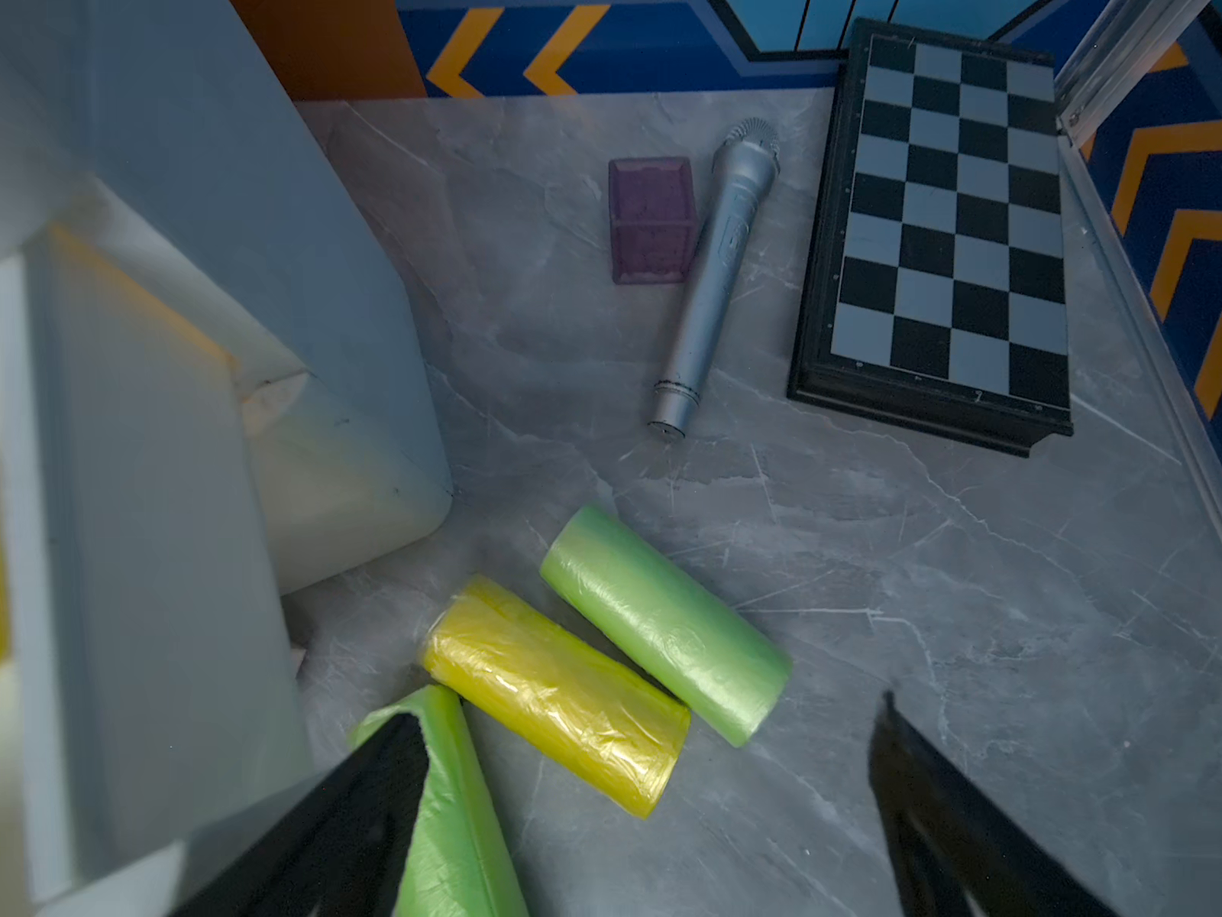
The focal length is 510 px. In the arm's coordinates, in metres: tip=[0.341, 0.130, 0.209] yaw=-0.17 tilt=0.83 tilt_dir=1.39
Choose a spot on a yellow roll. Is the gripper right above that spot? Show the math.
Yellow roll: at (559, 690)
Going straight down, the gripper lands at: (642, 689)
Error right in the picture ~ -0.039 m
Error up in the picture ~ 0.000 m
Picture right, in the arm's axes = (cos(yaw), sin(yaw)) = (cos(-0.17), sin(-0.17)) = (0.986, -0.169)
Picture up, in the arm's axes = (-sin(yaw), cos(yaw)) = (0.169, 0.986)
Move = error right * picture right + error up * picture up = -0.039 * (0.986, -0.169) + 0.000 * (0.169, 0.986) = (-0.038, 0.007) m
Goal = tip + move = (0.341, 0.130) + (-0.038, 0.007) = (0.303, 0.137) m
Length of the move = sqrt((-0.038)**2 + 0.007**2) = 0.039 m
Lined up (within 0.02 m)? 0.039 >= 0.02, so no
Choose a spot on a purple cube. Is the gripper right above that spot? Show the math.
Purple cube: at (651, 218)
Going straight down, the gripper lands at: (642, 689)
Error right in the picture ~ 0.005 m
Error up in the picture ~ 0.257 m
Picture right, in the arm's axes = (cos(yaw), sin(yaw)) = (cos(-0.17), sin(-0.17)) = (0.986, -0.169)
Picture up, in the arm's axes = (-sin(yaw), cos(yaw)) = (0.169, 0.986)
Move = error right * picture right + error up * picture up = 0.005 * (0.986, -0.169) + 0.257 * (0.169, 0.986) = (0.048, 0.253) m
Goal = tip + move = (0.341, 0.130) + (0.048, 0.253) = (0.389, 0.383) m
Length of the move = sqrt(0.048**2 + 0.253**2) = 0.258 m
Lined up (within 0.02 m)? 0.258 >= 0.02, so no
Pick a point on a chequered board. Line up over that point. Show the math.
Chequered board: at (948, 230)
Going straight down, the gripper lands at: (642, 689)
Error right in the picture ~ 0.206 m
Error up in the picture ~ 0.266 m
Picture right, in the arm's axes = (cos(yaw), sin(yaw)) = (cos(-0.17), sin(-0.17)) = (0.986, -0.169)
Picture up, in the arm's axes = (-sin(yaw), cos(yaw)) = (0.169, 0.986)
Move = error right * picture right + error up * picture up = 0.206 * (0.986, -0.169) + 0.266 * (0.169, 0.986) = (0.248, 0.227) m
Goal = tip + move = (0.341, 0.130) + (0.248, 0.227) = (0.589, 0.357) m
Length of the move = sqrt(0.248**2 + 0.227**2) = 0.336 m
Already lined up (within 0.02 m)? 0.336 >= 0.02, so no
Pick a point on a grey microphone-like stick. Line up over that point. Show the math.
Grey microphone-like stick: at (717, 270)
Going straight down, the gripper lands at: (642, 689)
Error right in the picture ~ 0.049 m
Error up in the picture ~ 0.237 m
Picture right, in the arm's axes = (cos(yaw), sin(yaw)) = (cos(-0.17), sin(-0.17)) = (0.986, -0.169)
Picture up, in the arm's axes = (-sin(yaw), cos(yaw)) = (0.169, 0.986)
Move = error right * picture right + error up * picture up = 0.049 * (0.986, -0.169) + 0.237 * (0.169, 0.986) = (0.088, 0.225) m
Goal = tip + move = (0.341, 0.130) + (0.088, 0.225) = (0.429, 0.355) m
Length of the move = sqrt(0.088**2 + 0.225**2) = 0.242 m
Already lined up (within 0.02 m)? 0.242 >= 0.02, so no
